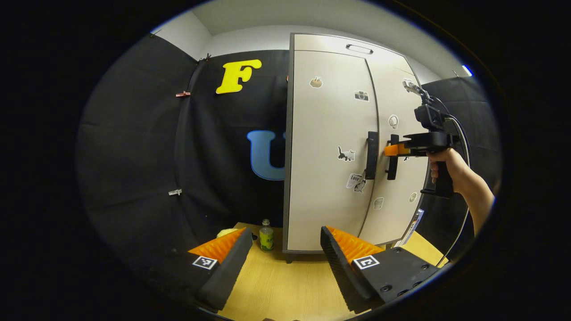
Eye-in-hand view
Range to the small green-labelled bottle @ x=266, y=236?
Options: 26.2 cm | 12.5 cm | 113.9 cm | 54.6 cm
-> 54.6 cm
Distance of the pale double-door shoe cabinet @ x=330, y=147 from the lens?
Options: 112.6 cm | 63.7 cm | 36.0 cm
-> 36.0 cm
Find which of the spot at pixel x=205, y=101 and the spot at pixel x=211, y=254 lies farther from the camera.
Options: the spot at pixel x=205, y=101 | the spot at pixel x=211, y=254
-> the spot at pixel x=205, y=101
